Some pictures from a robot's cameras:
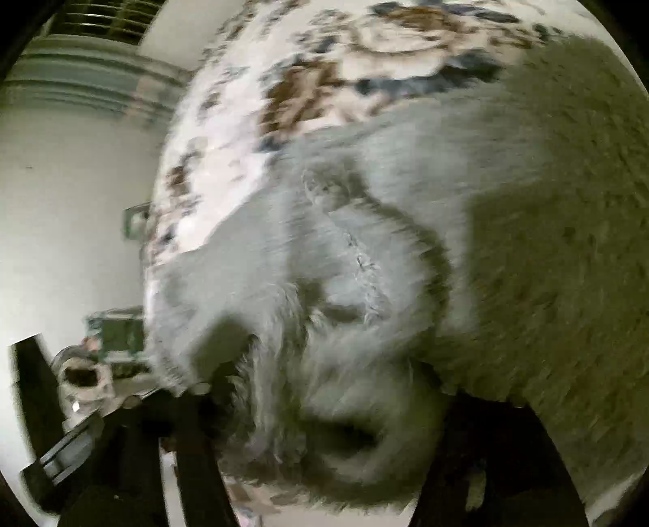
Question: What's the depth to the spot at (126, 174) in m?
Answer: 1.31

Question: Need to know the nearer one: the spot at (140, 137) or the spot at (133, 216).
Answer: spot at (133, 216)

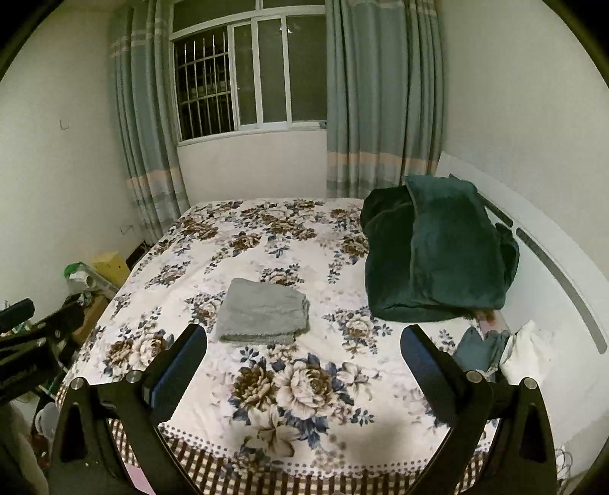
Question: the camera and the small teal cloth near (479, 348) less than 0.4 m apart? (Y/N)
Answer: N

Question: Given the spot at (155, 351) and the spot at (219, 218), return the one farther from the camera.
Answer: spot at (219, 218)

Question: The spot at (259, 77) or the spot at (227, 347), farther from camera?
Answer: spot at (259, 77)

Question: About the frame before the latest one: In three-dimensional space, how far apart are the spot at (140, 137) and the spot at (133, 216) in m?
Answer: 0.87

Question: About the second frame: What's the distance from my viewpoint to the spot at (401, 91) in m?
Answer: 1.29

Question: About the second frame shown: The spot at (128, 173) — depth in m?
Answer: 1.60

